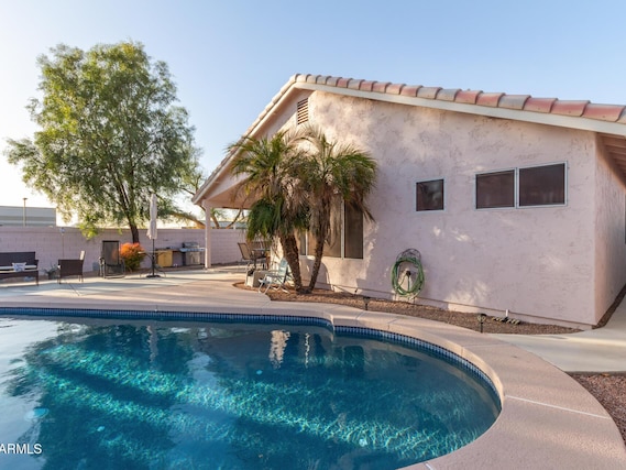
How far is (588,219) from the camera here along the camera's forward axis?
5606 millimetres

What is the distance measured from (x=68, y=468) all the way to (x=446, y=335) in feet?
16.6

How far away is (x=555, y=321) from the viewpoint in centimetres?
599

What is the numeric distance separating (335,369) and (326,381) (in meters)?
0.44

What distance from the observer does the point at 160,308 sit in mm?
8085

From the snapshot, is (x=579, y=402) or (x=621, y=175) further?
(x=621, y=175)

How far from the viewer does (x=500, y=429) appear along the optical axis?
9.38ft

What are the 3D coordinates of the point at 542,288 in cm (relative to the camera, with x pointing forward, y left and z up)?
(608, -407, -95)

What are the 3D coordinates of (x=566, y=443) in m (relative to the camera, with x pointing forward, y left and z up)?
(2.65, -1.95, -1.60)

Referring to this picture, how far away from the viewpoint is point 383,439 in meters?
3.57

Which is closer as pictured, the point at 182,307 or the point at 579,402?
the point at 579,402

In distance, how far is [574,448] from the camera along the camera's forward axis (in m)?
2.58

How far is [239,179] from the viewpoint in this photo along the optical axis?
12735 millimetres

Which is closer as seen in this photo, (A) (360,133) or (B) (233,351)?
(B) (233,351)

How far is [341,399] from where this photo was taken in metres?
4.46

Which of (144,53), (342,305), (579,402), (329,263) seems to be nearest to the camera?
(579,402)

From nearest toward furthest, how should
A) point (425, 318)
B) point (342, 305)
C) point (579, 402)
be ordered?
point (579, 402)
point (425, 318)
point (342, 305)

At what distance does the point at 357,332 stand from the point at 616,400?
401 cm

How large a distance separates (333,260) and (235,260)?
11.3 meters

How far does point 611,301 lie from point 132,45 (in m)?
20.5

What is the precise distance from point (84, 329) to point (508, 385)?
7941mm

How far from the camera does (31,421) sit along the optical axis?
3.96 m

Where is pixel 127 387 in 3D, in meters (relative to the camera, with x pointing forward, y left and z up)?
(4.79, 2.56, -2.11)
